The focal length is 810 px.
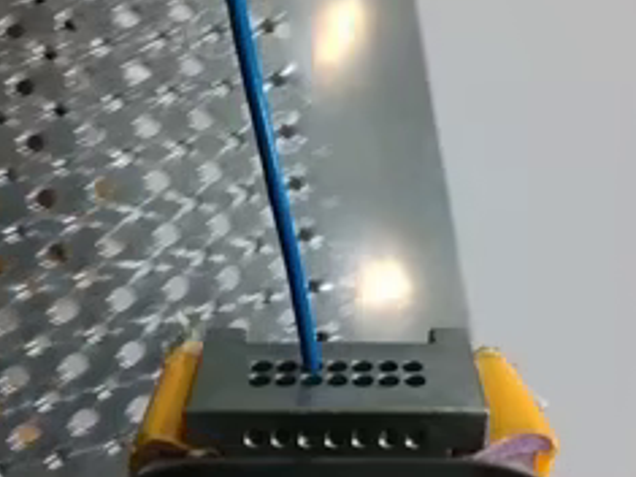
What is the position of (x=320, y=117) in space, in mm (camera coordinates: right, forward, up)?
(1, 314, 46)

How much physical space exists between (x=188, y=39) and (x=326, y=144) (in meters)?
0.064

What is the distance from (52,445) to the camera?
286mm

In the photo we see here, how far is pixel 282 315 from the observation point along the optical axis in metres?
0.307

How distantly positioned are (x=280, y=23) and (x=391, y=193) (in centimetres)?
7.8

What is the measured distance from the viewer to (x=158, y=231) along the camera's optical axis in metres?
0.298

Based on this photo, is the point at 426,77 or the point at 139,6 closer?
the point at 139,6

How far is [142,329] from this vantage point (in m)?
0.295

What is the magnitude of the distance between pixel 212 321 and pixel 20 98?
0.340 feet

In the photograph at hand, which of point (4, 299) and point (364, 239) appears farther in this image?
point (364, 239)

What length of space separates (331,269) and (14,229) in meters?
0.115

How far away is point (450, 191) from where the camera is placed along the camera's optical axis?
1.147 feet

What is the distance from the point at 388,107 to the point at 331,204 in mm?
45

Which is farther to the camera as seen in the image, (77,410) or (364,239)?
(364,239)

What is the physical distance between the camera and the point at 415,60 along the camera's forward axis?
323 millimetres

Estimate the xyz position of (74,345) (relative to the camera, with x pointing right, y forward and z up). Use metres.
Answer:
(-0.086, 0.290, -0.038)

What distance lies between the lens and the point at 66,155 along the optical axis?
292 millimetres

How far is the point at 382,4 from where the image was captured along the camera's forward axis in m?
0.321

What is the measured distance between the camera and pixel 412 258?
320 millimetres

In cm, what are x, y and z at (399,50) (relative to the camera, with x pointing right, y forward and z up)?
(3.2, 32.2, 7.4)
